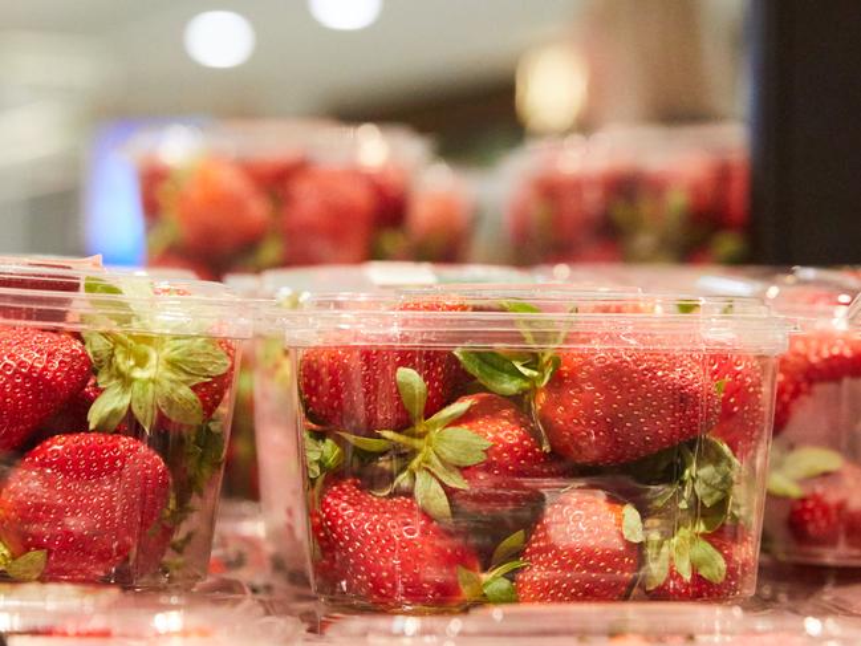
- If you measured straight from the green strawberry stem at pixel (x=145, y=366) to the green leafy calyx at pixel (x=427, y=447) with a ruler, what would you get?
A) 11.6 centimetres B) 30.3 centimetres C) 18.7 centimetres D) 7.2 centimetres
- D
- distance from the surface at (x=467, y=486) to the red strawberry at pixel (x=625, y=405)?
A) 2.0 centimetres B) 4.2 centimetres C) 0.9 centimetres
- B
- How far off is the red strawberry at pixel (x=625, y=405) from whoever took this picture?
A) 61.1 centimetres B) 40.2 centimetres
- B
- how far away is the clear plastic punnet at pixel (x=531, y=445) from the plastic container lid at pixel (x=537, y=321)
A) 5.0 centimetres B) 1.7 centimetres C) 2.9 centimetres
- C
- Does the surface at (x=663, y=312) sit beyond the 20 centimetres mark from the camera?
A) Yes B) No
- A
